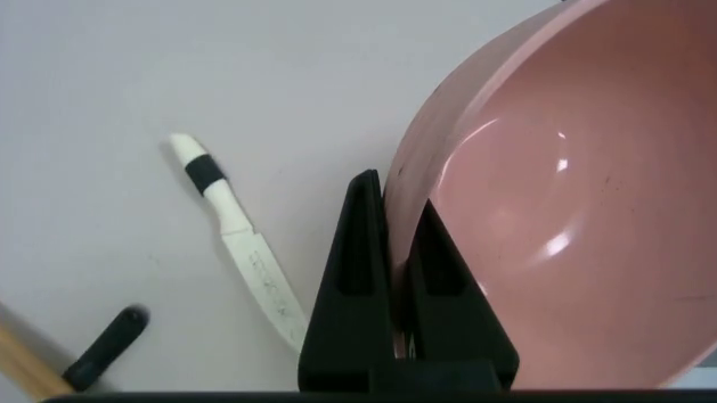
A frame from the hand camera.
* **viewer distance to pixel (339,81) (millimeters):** 393
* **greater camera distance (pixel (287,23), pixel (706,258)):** pixel (287,23)
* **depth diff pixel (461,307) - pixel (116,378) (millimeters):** -165
